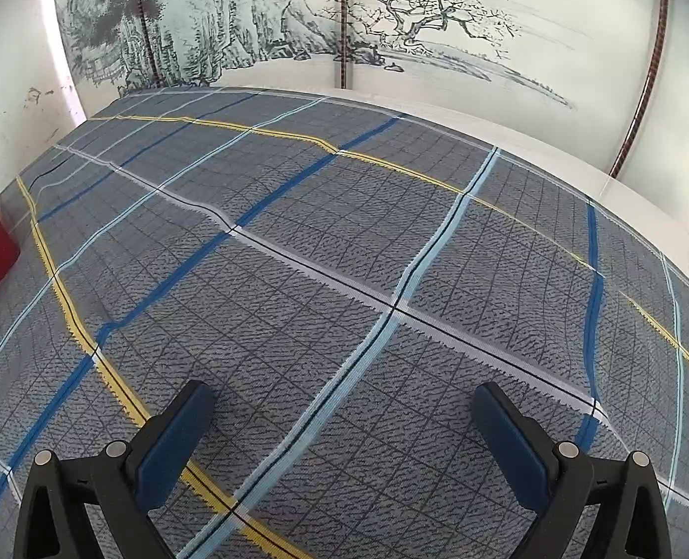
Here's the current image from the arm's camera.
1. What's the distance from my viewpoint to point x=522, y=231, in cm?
About 17.3 centimetres from the camera.
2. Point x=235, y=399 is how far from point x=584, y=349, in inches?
~6.6 inches
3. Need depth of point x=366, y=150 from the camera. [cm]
Depth: 23.0 centimetres.
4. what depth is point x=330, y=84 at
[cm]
About 48.2 centimetres.
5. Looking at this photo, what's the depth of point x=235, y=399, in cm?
10.6 centimetres, roughly.
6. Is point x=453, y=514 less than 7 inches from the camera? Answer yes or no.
Yes.
